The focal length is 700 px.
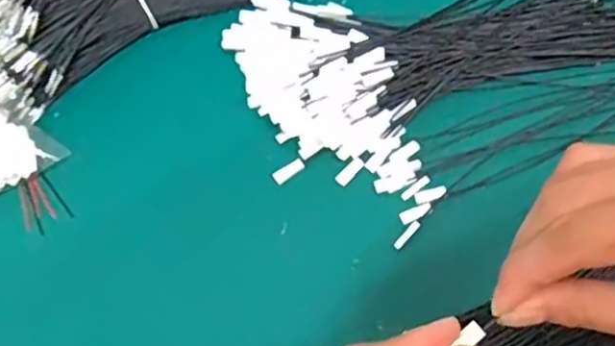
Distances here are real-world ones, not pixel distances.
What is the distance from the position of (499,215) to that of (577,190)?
0.581ft

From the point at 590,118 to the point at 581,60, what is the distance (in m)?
0.042

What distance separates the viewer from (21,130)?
464mm

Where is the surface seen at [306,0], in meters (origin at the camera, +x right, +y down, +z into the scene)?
(0.002, -0.120, 0.496)

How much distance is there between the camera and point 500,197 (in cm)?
42.1

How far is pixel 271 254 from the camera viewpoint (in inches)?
16.76

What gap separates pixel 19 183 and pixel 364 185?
0.692 feet

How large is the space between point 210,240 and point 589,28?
0.281 meters

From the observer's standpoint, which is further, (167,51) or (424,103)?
(167,51)

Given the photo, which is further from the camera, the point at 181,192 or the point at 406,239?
the point at 181,192

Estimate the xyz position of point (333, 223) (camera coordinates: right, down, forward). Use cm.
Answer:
(1.8, 3.1, 42.5)

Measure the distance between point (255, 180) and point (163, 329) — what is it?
104 millimetres

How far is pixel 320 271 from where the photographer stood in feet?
1.359

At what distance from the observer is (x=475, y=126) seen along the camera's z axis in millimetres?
433

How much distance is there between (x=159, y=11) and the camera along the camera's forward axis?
48.4 centimetres

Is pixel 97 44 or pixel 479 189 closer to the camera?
pixel 479 189

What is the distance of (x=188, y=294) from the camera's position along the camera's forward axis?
0.431m

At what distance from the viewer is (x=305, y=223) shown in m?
0.429

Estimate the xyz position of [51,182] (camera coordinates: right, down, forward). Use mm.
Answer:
(-156, 6, 469)

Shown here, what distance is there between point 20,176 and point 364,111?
0.702ft

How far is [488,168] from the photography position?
425 millimetres
